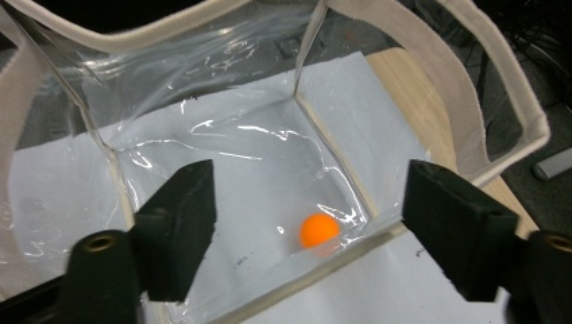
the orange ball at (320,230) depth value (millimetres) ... 307
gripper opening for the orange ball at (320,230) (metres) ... 0.041
